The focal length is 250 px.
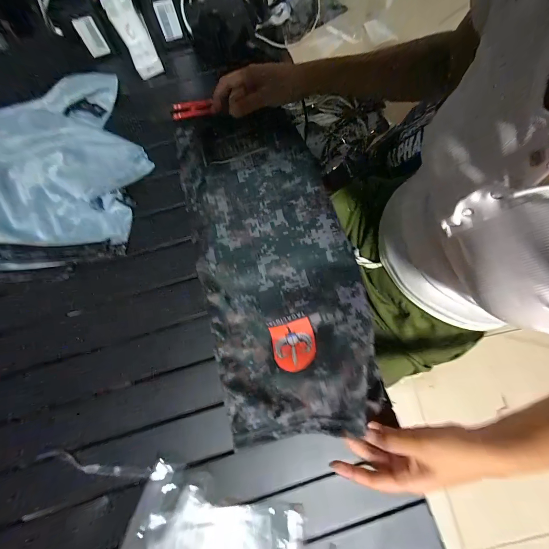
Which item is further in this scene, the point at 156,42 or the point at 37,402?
the point at 156,42

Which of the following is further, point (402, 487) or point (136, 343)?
point (136, 343)

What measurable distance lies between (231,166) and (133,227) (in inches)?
6.94

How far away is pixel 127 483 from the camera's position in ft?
1.019

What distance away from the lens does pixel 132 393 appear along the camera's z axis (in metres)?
0.334

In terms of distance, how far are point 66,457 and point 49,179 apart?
0.379m

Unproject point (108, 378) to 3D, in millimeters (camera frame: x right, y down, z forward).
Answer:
(-222, 138, 339)

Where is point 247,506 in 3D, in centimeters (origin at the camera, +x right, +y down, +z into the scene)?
(-3.2, 27.9, 30.4)

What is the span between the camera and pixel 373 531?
0.301 m

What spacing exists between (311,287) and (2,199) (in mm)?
462

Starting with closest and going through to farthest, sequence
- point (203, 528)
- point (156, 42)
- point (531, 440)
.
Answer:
1. point (531, 440)
2. point (203, 528)
3. point (156, 42)

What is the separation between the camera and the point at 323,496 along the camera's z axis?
12.05 inches

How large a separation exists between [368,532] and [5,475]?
0.452 metres

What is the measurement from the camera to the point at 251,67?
34.3 centimetres

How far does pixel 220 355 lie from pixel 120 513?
8.42 inches

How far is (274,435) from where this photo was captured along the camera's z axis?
30.6 centimetres

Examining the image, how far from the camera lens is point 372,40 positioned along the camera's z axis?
40.92 inches

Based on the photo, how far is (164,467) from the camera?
0.312 m

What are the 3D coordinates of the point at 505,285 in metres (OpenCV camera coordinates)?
(0.186, 0.009, 0.204)

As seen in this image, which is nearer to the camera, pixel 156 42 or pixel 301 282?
pixel 301 282

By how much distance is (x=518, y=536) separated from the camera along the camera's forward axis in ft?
2.202

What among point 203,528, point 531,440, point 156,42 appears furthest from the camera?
point 156,42

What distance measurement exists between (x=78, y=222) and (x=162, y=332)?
210 millimetres
